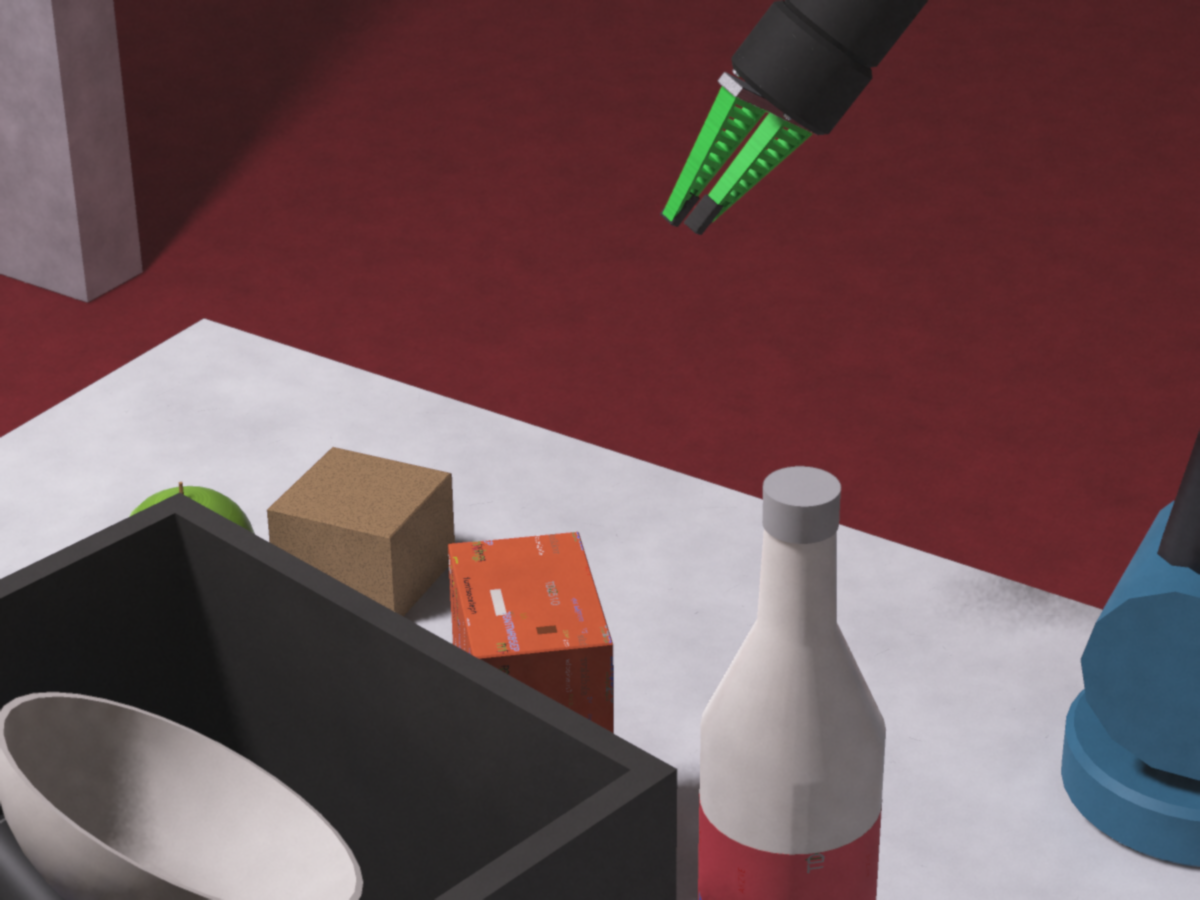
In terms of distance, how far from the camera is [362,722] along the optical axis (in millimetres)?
1100

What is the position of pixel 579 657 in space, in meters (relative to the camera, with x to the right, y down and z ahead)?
(-0.009, 0.094, 1.164)

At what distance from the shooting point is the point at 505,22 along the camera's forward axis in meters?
4.164

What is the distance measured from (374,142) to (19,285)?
0.626 meters

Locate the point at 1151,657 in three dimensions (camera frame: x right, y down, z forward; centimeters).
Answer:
(26.3, 9.9, 123.1)

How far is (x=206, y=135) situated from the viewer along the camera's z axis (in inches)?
148.68

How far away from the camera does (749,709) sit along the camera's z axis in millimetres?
1030

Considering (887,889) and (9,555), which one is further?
(9,555)

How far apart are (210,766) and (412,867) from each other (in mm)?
105

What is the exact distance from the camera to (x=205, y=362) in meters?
1.730

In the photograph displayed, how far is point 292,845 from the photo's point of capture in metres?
1.053

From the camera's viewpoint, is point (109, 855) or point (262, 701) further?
point (262, 701)

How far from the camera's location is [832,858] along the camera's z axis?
1.049m

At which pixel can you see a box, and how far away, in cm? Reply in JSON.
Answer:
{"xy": [369, 524], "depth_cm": 143.7}

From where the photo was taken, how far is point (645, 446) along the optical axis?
2.982 meters

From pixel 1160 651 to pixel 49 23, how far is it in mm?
2196

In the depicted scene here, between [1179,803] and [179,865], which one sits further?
[1179,803]

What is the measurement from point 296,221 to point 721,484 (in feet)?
2.934
